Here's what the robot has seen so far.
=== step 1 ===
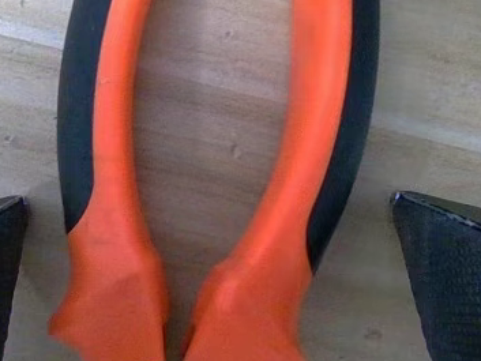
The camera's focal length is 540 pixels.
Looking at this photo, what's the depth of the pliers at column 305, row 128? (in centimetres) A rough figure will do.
9 cm

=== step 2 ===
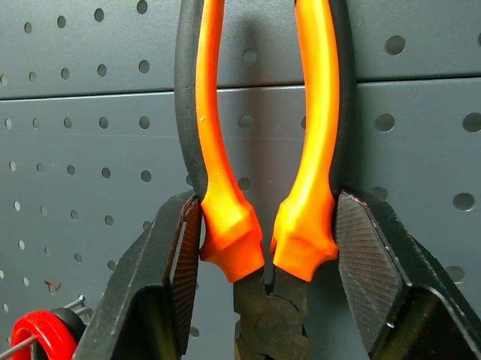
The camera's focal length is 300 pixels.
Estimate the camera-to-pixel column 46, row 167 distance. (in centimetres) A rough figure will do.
18 cm

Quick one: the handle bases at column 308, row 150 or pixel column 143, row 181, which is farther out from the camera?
pixel column 143, row 181

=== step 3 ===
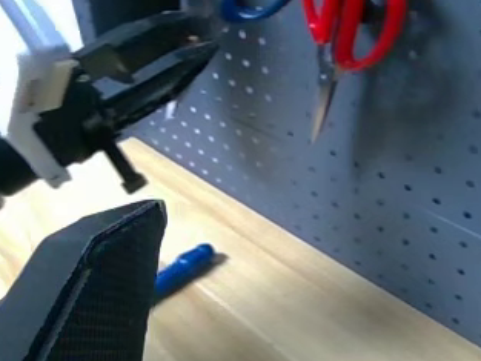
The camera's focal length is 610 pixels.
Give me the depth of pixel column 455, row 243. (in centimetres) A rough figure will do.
41 cm

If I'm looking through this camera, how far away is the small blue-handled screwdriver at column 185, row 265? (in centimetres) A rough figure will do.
52 cm

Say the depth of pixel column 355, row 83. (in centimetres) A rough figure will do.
41 cm

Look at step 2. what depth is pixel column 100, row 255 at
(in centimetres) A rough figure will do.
17 cm

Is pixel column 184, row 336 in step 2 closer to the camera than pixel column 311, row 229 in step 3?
yes

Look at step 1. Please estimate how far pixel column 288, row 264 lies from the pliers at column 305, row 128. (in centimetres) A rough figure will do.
2 cm

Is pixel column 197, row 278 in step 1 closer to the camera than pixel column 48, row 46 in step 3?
yes

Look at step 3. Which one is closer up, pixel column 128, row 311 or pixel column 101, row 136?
pixel column 128, row 311

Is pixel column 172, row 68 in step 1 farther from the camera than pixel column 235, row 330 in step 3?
no

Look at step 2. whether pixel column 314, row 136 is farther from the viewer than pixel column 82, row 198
no

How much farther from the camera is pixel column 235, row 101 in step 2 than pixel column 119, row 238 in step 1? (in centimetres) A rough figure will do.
4 cm

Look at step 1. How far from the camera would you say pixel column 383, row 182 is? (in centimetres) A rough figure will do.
11 cm

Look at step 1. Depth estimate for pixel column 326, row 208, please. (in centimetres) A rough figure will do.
9 cm

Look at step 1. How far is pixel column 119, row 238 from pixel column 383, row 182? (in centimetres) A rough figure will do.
5 cm

